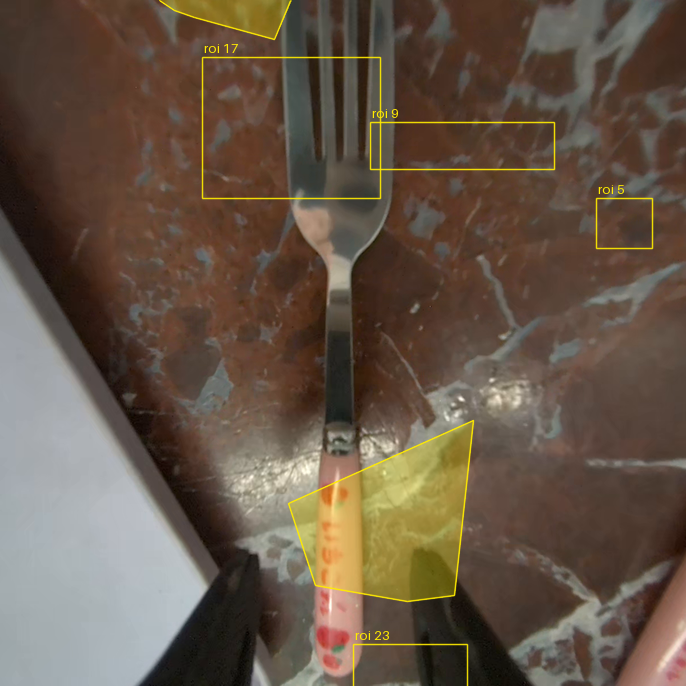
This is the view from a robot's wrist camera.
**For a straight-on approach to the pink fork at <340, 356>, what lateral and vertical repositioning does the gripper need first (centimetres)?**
right: 0.1 cm, then up: 4.2 cm

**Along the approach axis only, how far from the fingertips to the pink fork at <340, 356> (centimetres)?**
2.2 cm

